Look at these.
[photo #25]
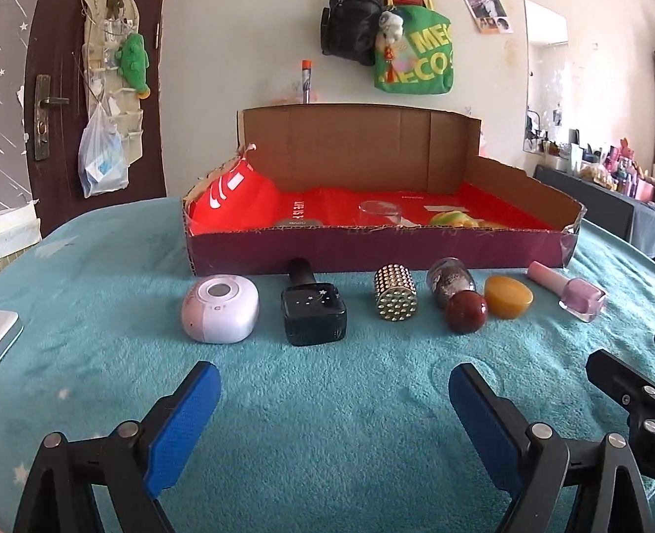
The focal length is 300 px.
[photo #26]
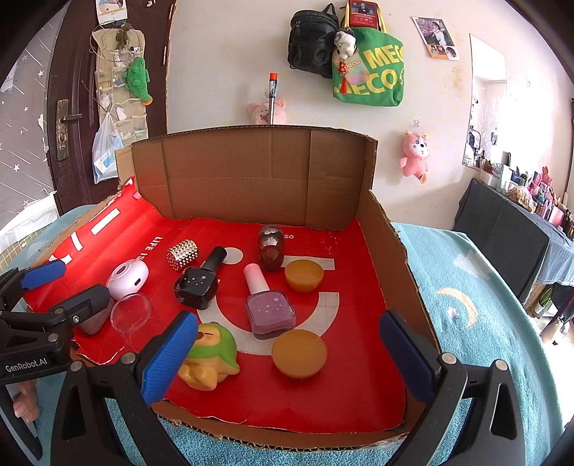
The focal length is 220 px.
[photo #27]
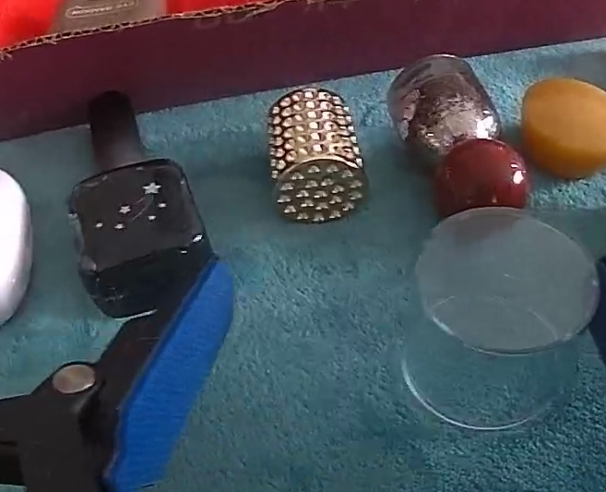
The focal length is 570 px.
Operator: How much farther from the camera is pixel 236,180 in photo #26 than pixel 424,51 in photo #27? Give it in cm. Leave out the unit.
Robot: 8.4
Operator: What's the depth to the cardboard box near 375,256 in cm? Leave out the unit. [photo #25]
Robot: 22.5
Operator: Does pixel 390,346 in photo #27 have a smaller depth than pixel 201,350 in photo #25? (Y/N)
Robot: Y.
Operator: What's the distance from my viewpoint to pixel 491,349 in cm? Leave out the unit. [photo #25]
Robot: 15.4
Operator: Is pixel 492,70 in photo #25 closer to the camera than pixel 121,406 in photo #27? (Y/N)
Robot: N.
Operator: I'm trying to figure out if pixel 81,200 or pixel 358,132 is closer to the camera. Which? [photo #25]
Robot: pixel 358,132
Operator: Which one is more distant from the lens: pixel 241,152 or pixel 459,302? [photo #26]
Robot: pixel 241,152
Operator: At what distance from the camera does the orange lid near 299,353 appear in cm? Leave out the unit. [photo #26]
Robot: 13.4
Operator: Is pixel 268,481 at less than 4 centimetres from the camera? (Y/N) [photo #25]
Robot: N.
